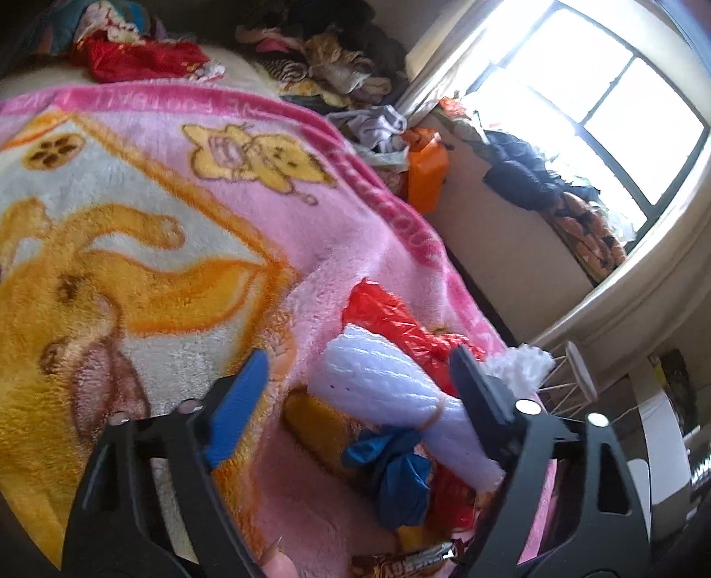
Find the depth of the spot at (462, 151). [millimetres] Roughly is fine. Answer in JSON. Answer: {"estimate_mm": 1364}
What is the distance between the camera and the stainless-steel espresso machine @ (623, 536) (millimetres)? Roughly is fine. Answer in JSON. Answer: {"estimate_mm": null}
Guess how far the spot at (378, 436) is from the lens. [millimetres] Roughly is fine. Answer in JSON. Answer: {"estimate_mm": 124}
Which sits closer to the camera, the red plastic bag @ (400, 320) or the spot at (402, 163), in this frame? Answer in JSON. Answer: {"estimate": "red plastic bag @ (400, 320)"}
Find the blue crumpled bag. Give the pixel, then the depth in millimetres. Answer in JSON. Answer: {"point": [400, 480], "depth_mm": 105}
